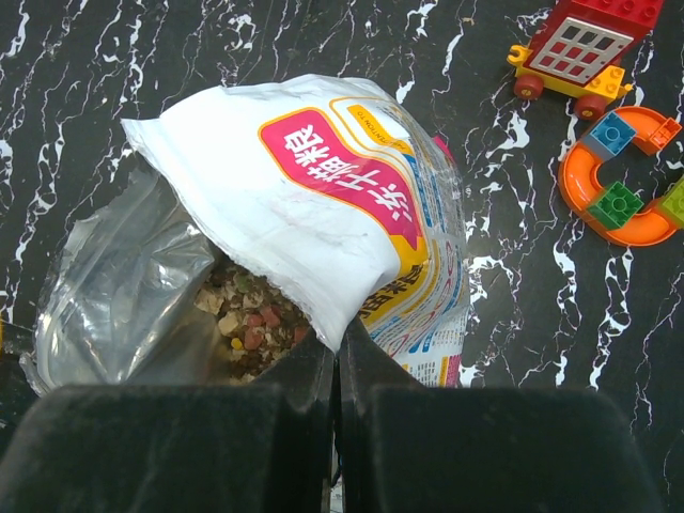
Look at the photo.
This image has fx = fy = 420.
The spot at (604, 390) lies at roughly 16.1 inches from the camera.
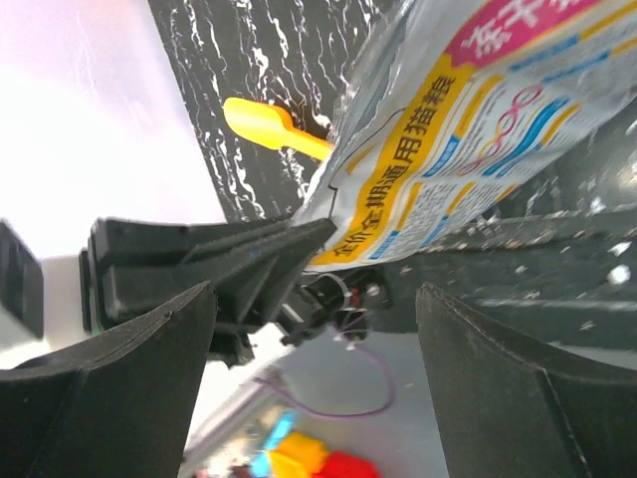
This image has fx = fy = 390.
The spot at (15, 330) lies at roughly 6.2 inches from the camera.
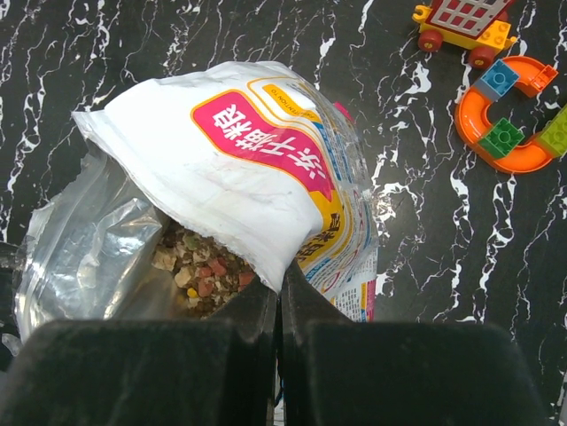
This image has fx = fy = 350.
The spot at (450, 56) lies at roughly 16.9 inches from the camera.
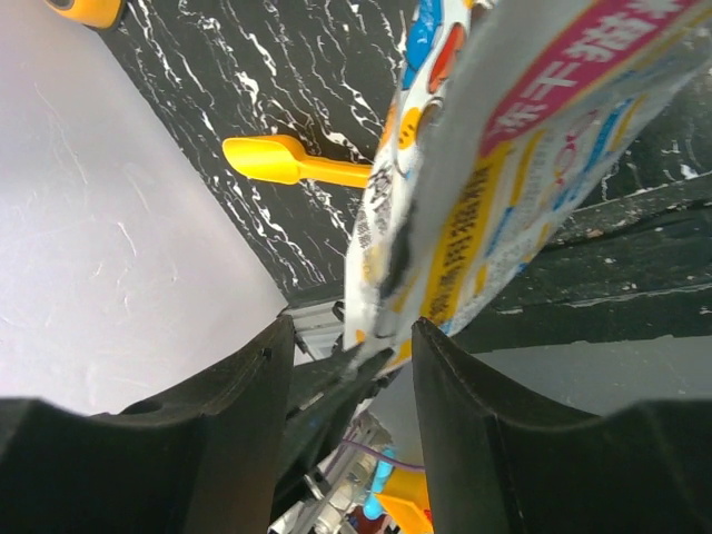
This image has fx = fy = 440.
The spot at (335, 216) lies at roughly 23.6 inches from the camera.
